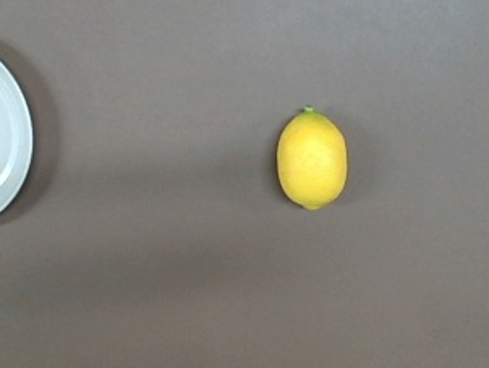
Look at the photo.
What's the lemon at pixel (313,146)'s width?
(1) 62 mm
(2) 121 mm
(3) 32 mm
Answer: 1
